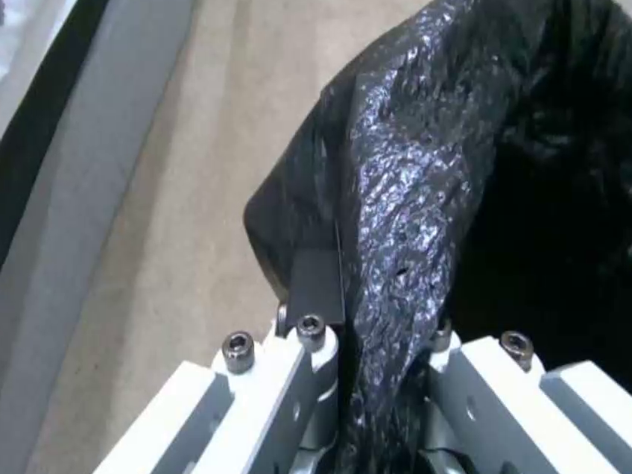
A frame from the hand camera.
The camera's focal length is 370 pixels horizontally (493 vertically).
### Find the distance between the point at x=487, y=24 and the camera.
0.123 m or so.

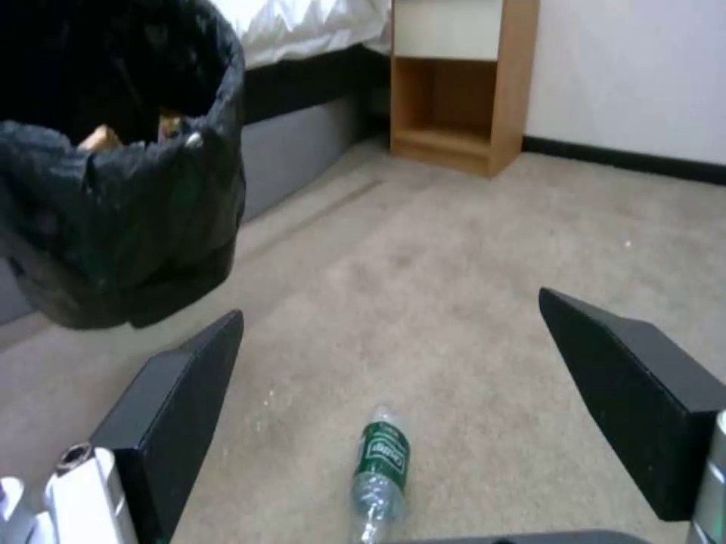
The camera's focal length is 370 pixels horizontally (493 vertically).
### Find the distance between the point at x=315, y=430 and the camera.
0.510 m or so.

